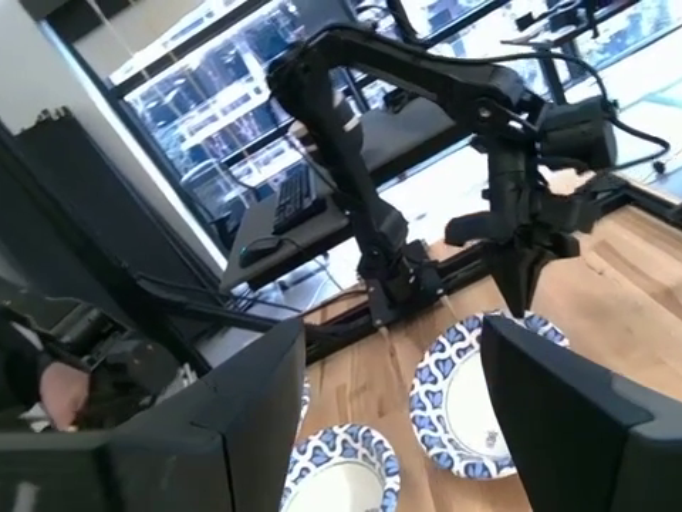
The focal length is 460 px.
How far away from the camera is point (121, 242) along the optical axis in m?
3.010

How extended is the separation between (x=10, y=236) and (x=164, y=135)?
1.185m

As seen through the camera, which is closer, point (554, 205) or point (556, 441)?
point (556, 441)

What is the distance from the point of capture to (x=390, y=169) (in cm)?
100.8

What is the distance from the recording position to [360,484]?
505 millimetres

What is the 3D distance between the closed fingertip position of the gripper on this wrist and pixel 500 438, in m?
0.411

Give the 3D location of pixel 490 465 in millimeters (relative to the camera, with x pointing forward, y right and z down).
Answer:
(432, 143, 199)

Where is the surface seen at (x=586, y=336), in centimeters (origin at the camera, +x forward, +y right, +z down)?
(51.3, 27.9, 9.1)

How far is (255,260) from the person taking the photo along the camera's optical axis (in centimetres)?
110.6

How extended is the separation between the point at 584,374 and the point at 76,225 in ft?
2.273

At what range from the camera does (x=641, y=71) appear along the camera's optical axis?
10.001ft

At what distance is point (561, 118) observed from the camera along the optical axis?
1.597 ft

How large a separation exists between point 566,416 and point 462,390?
1.531ft

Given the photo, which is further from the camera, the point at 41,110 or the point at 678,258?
the point at 41,110

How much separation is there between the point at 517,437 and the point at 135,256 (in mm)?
3256

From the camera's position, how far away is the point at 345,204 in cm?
65.5

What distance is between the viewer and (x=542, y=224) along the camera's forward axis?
1.573 feet

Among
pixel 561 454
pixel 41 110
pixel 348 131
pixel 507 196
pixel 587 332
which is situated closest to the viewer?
pixel 561 454

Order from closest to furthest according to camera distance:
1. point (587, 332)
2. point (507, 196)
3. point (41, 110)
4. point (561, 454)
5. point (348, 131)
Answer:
point (561, 454)
point (507, 196)
point (587, 332)
point (348, 131)
point (41, 110)

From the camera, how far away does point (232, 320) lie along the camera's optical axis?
72.2cm

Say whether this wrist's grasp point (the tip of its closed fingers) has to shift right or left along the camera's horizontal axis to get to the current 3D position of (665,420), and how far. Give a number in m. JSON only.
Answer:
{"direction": "right", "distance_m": 0.028}

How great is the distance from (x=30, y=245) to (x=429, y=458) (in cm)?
295.1

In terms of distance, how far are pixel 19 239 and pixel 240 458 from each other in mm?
3221

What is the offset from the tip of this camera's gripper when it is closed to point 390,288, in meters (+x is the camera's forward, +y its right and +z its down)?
(0.607, 0.063, 0.031)

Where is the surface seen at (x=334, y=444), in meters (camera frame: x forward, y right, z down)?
(0.540, -0.007, 0.220)

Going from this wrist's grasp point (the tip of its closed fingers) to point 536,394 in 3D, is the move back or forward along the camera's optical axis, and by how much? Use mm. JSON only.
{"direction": "back", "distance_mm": 31}
